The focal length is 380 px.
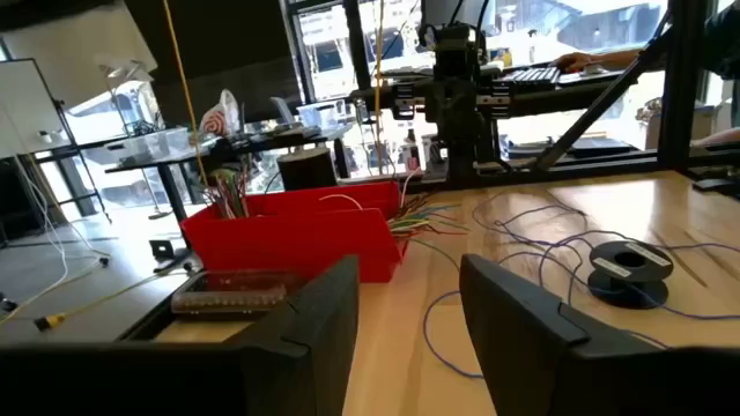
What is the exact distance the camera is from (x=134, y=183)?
3662mm

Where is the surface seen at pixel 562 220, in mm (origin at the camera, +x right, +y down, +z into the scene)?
(247, 11, 486)

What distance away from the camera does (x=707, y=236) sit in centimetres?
38.9

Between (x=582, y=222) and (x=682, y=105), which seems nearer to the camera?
(x=582, y=222)

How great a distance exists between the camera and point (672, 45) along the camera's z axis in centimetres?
58.8

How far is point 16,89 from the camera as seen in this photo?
3050 millimetres

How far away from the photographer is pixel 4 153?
3003mm

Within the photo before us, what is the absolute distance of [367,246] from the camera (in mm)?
450

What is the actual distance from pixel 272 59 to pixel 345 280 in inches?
143.42

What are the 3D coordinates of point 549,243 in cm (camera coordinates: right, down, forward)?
(20.8, 3.7, 44.0)

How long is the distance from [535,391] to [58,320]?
2777mm

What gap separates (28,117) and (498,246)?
413.4 centimetres

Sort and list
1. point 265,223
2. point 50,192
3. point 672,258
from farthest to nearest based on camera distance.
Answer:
1. point 50,192
2. point 265,223
3. point 672,258

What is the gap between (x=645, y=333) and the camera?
0.946 feet

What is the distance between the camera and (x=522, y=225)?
49.4cm

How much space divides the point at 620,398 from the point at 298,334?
1.79 inches

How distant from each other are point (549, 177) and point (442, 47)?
290 millimetres

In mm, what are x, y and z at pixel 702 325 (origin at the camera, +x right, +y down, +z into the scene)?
(253, 87, 284)

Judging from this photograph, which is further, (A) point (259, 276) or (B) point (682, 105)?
(B) point (682, 105)

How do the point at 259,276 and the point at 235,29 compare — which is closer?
the point at 259,276

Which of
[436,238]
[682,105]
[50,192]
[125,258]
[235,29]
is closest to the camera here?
[436,238]

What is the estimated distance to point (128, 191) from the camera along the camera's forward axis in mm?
3702

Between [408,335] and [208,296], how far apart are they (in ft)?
0.82
